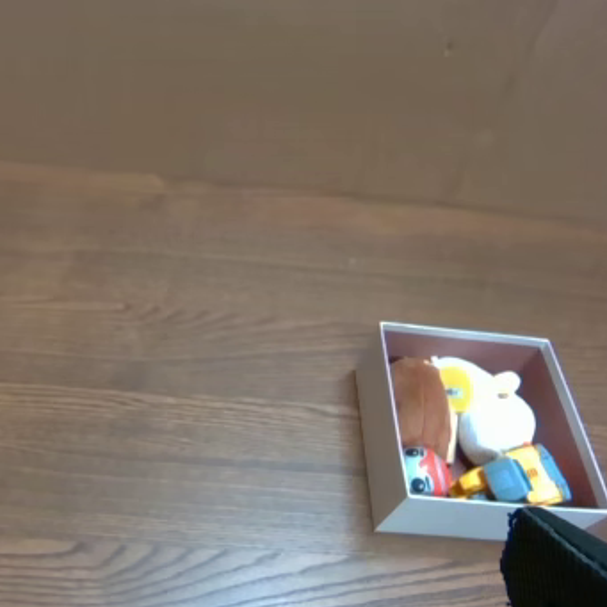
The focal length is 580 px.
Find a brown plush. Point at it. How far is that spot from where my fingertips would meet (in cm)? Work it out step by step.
Where the fingertips would meet: at (222, 525), depth: about 9.5 cm
Brown plush: at (420, 390), depth: about 57.1 cm
Ahead = object depth - fingertip depth = 57.1 - 9.5 = 47.6 cm
Right of the fingertips: about 19.1 cm
Down from the fingertips: about 3.5 cm
Total distance = sqrt(ahead^2 + right^2 + down^2) = sqrt(47.6^2 + 19.1^2 + 3.5^2) = 51.4 cm
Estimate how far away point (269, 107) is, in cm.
76.2
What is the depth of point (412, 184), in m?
0.859
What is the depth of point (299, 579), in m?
0.529
